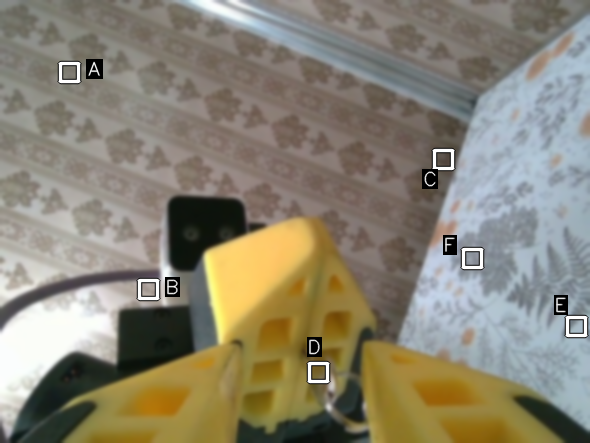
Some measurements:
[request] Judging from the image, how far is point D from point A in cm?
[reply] 77.6 cm
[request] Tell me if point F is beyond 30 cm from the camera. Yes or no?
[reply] Yes
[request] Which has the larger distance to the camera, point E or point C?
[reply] Point C
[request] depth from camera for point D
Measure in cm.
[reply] 10.5 cm
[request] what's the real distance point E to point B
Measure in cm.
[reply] 60.4 cm
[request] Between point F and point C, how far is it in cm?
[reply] 31.0 cm
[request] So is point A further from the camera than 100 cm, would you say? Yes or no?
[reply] No
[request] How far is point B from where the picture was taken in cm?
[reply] 63.9 cm
